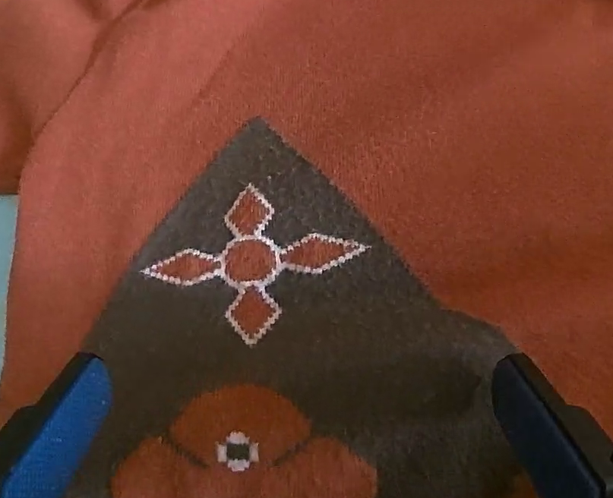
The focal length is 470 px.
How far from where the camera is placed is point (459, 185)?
0.158 m

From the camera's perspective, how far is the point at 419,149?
0.166 metres

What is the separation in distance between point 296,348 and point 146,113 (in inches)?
4.73

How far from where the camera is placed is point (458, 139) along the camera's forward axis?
0.547ft

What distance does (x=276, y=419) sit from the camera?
12.2 centimetres

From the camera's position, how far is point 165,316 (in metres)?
0.150

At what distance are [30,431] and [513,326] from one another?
129mm

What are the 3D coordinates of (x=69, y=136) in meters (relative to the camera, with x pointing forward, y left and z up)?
(0.179, 0.102, 0.047)

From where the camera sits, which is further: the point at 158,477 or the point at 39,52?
the point at 39,52

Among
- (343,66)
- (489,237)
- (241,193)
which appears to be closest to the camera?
(489,237)

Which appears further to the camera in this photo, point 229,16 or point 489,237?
point 229,16

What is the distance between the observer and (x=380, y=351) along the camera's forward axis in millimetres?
133

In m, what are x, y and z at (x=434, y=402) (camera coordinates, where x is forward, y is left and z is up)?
(0.123, -0.036, -0.043)

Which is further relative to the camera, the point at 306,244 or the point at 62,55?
the point at 62,55

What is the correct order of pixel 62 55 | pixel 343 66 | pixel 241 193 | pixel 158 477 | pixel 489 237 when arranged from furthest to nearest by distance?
pixel 62 55 → pixel 343 66 → pixel 241 193 → pixel 489 237 → pixel 158 477

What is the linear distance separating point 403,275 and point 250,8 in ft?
0.513

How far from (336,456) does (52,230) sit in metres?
0.133

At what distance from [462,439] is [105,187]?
0.155m

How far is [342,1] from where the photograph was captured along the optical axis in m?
0.211

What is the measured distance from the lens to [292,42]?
0.663 ft

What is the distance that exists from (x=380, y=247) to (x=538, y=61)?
0.122m

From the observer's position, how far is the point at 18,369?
0.148 meters

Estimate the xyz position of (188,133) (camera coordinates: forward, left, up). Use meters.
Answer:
(0.185, 0.049, 0.047)
